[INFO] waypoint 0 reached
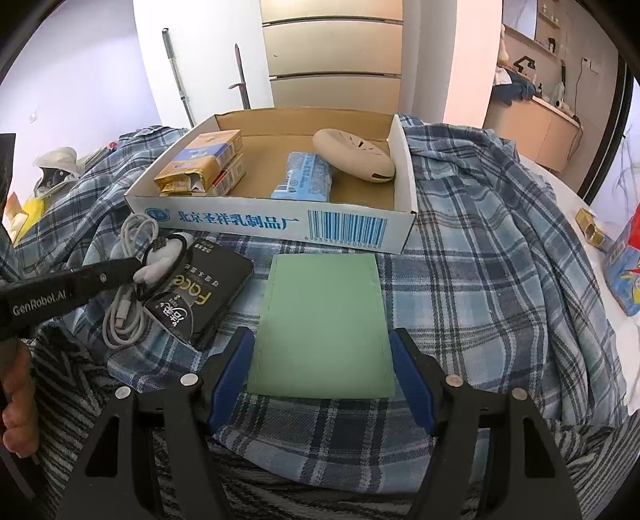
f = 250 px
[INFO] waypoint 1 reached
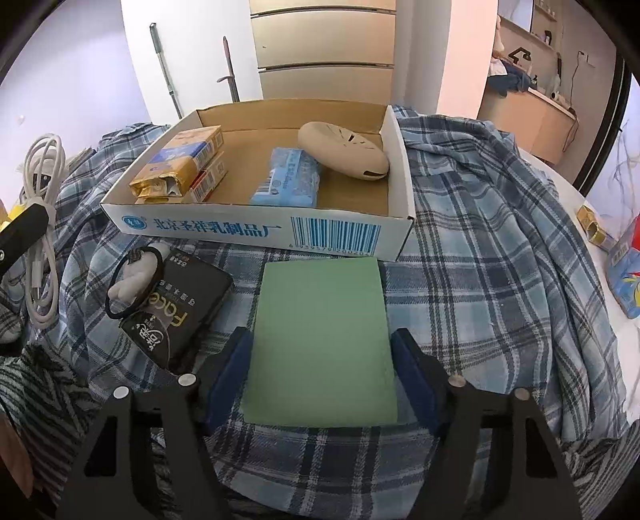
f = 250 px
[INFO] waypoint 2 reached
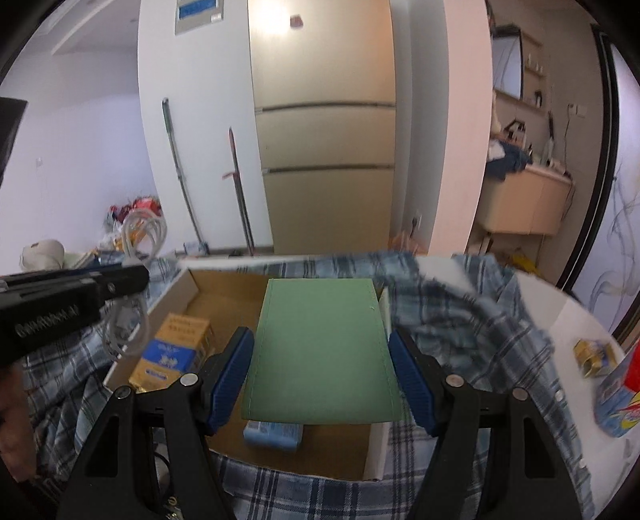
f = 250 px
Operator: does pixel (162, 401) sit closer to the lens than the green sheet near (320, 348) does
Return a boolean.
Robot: true
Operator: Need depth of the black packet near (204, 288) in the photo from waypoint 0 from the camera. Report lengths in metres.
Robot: approximately 0.129 m
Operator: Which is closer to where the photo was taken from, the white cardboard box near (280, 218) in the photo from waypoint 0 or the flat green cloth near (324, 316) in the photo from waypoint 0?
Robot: the flat green cloth
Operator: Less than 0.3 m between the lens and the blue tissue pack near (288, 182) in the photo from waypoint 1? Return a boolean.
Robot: true
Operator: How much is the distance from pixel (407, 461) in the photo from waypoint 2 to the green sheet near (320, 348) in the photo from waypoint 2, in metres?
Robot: approximately 0.133 m
